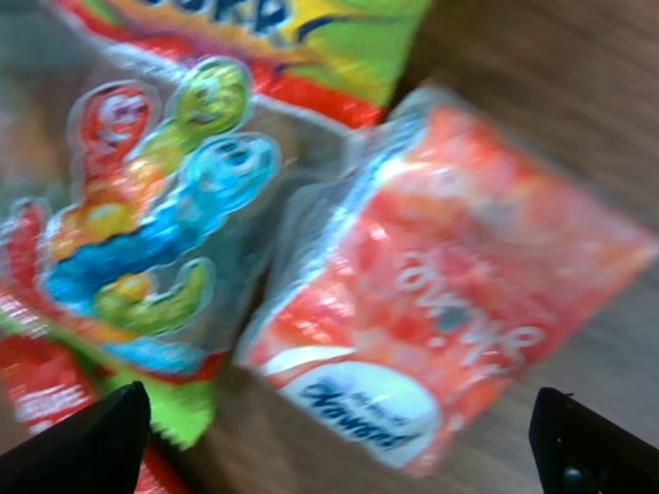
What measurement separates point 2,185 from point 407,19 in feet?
0.265

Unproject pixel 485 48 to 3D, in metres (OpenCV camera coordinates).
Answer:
(0.035, -0.044, 0.098)

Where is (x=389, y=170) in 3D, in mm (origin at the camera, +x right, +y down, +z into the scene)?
(11, -13, 79)

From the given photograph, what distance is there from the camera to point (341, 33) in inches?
2.74

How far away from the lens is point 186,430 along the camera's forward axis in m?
0.120

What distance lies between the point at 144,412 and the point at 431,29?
10.5 cm

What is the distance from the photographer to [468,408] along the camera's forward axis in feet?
0.297

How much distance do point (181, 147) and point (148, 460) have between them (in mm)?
88

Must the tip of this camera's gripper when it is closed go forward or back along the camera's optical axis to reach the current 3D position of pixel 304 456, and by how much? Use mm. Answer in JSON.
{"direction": "forward", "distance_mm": 43}

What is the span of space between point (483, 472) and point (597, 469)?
6.8cm

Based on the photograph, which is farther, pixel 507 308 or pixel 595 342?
pixel 595 342

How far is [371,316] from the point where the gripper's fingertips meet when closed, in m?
0.024

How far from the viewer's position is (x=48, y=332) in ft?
0.351

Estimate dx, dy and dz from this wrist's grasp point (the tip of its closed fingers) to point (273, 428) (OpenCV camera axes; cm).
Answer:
(-1.9, 2.1, 4.2)

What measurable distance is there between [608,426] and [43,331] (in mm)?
120

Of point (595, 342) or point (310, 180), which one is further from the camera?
point (595, 342)

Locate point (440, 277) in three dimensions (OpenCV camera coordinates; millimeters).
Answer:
(20, 6, 81)

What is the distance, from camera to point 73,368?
110 mm

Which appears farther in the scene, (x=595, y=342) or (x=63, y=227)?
(x=595, y=342)

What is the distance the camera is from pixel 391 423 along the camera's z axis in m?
0.091

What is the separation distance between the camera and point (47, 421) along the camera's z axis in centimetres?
11.7

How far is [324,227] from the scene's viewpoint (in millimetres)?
87

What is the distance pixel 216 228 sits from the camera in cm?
9.1

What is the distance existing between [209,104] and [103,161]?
2.4cm

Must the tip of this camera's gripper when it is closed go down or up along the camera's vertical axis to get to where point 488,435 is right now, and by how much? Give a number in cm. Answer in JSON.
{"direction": "down", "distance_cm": 2.0}
